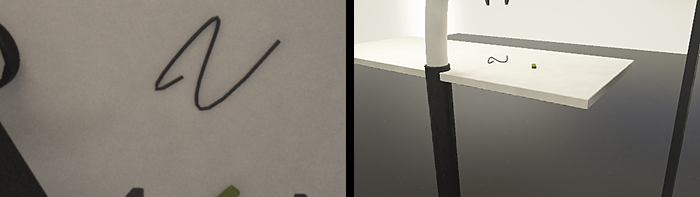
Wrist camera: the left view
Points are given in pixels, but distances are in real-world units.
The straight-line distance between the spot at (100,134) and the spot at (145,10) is 0.169 m.
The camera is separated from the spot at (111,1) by 0.357 m.
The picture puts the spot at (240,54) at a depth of 0.365 m.
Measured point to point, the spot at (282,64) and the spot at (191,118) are 0.127 m apart.
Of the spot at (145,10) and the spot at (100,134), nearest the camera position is the spot at (145,10).
